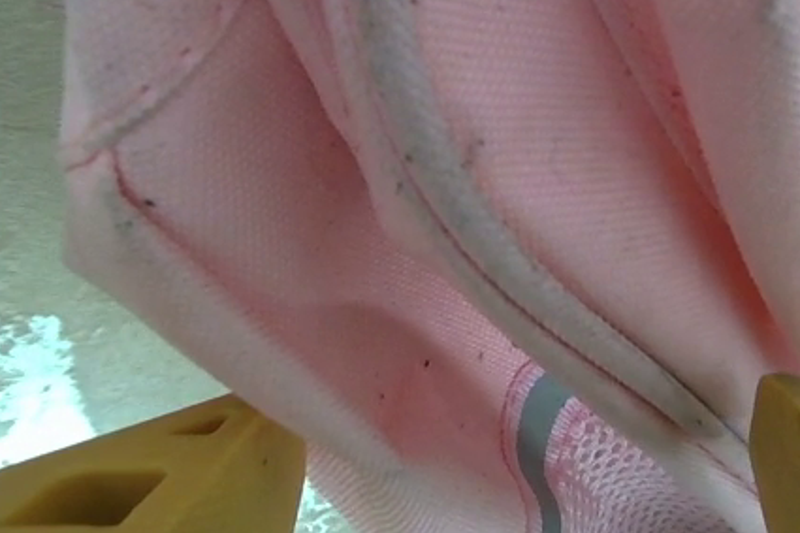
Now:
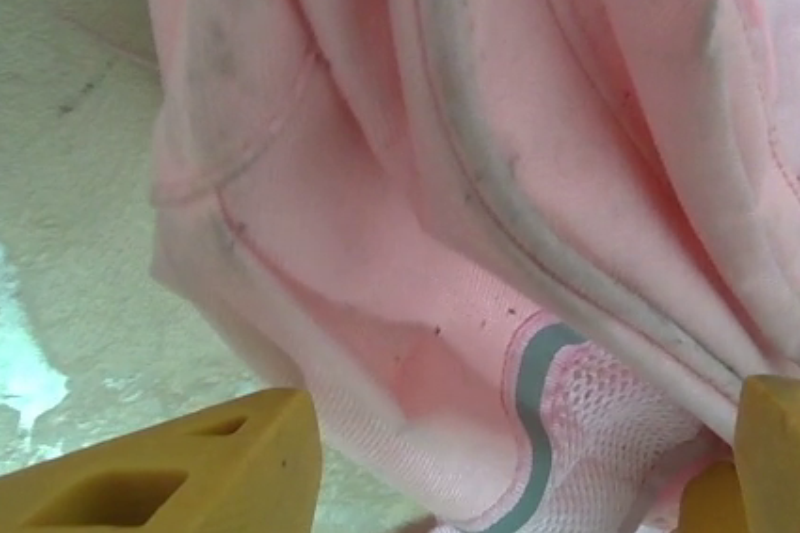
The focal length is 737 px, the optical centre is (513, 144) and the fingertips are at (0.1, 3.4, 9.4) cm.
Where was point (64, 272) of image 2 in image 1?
[120, 348]
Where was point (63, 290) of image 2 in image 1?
[117, 368]
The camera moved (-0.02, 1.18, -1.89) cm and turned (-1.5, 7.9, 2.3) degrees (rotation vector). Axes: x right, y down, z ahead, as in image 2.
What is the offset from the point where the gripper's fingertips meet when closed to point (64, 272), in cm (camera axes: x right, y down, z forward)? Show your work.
Same point in image 1: (120, 348)
Lens distortion: small
Corrected for the turn = (120, 348) rotated by (1.5, -7.9, -2.3) degrees = (-9, 363)
Disparity in y = 363 − 272 = 91 px
Pixels from centre = 363 − 144 = 219 px
Depth = (focal length × move down − pixels from centre × move ahead) / disparity = (737 × 1.18 − 219 × (-1.89)) / 91 = (869.66 − (-413.91)) / 91 = 1283.57 / 91 = 14.1 cm
Right of the camera = (x − centre x) × depth / focal length = (64 − 513) × 14.1 / 737 = -8.6 cm
Down from the camera = (y − centre y) × depth / focal length = (272 − 144) × 14.1 / 737 = 2.4 cm
Offset = (right, down, depth) − fingertips = (-8.6, 2.4, 14.1) − (0.1, 3.4, 9.4) = (-8.7, -1.0, 4.7) cm
Between the fingers? no
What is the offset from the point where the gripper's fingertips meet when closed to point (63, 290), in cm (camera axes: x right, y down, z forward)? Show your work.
Same point in image 1: (117, 368)
Lens distortion: small
Corrected for the turn = (117, 368) rotated by (1.5, -7.9, -2.3) degrees = (-11, 385)
Disparity in y = 385 − 290 = 95 px
Pixels from centre = 385 − 144 = 241 px
Depth = (focal length × move down − pixels from centre × move ahead) / disparity = (737 × 1.18 − 241 × (-1.89)) / 95 = (869.66 − (-455.49)) / 95 = 1325.15 / 95 = 13.9 cm
Right of the camera = (x − centre x) × depth / focal length = (63 − 513) × 13.9 / 737 = -8.5 cm
Down from the camera = (y − centre y) × depth / focal length = (290 − 144) × 13.9 / 737 = 2.8 cm
Offset = (right, down, depth) − fingertips = (-8.5, 2.8, 13.9) − (0.1, 3.4, 9.4) = (-8.6, -0.6, 4.5) cm
Between the fingers? no
